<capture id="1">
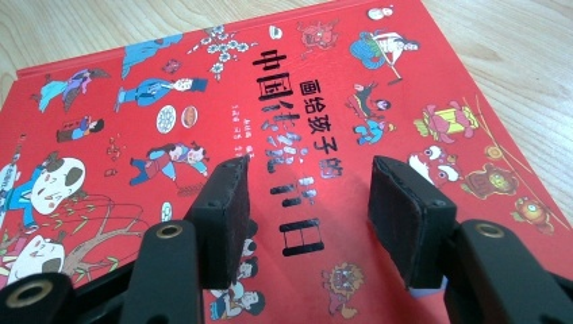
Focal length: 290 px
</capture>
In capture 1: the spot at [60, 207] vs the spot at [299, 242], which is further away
the spot at [60, 207]
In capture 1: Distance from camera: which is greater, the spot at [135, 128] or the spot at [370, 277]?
the spot at [135, 128]
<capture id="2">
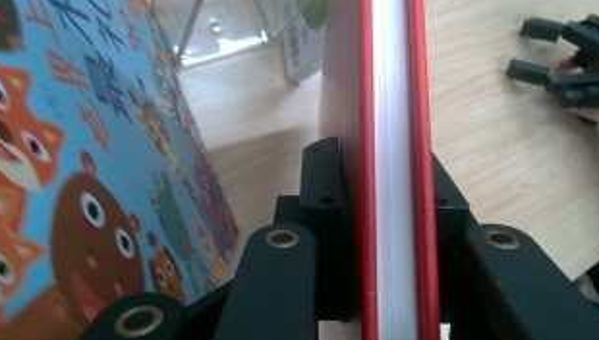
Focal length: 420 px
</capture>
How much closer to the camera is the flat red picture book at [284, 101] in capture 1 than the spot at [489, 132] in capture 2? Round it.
0.29 m
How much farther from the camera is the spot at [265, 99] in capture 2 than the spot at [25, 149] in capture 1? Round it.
0.19 m
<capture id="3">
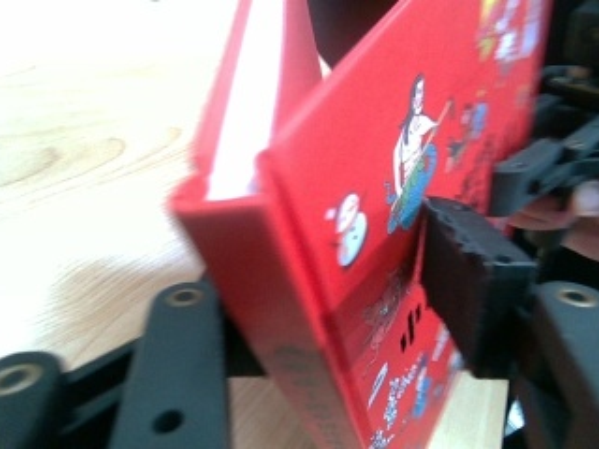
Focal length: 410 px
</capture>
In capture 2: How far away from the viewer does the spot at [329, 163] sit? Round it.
approx. 0.11 m
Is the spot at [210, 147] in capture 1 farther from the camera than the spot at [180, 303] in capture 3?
yes
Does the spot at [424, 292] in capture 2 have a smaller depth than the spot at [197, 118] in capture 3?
yes
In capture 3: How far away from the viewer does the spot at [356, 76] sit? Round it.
approx. 0.07 m
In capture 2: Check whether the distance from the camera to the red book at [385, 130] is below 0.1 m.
yes
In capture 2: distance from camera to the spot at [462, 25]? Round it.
approx. 0.43 m
